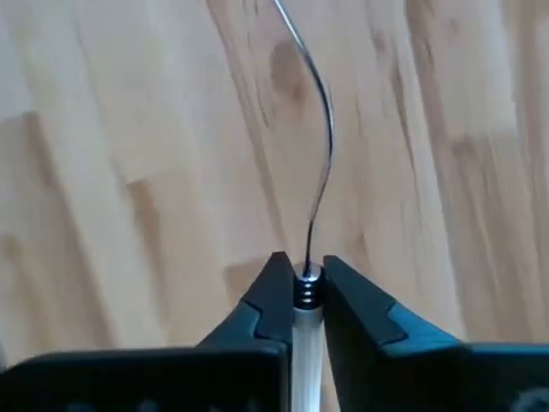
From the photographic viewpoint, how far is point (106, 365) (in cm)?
3.4

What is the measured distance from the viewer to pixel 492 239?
199mm

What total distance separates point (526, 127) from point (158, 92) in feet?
0.65

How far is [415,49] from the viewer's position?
187 millimetres

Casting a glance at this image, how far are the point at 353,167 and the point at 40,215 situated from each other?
199mm

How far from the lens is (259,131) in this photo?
20.7 cm

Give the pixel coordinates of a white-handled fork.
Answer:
(307, 357)

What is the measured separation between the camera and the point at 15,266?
0.25 metres

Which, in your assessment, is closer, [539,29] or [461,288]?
[539,29]

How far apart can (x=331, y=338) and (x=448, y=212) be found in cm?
14.4

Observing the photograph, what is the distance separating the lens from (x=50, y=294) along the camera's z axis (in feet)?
0.82

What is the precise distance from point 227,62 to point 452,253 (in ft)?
0.53

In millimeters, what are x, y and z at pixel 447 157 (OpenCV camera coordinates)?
(92, -26, 195)

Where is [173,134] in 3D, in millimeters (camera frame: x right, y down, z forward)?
(-58, -41, 215)

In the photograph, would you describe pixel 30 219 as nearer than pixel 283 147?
No

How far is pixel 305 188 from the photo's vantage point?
210 millimetres

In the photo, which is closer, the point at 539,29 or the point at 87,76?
the point at 539,29

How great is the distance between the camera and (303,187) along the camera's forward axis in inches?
8.26
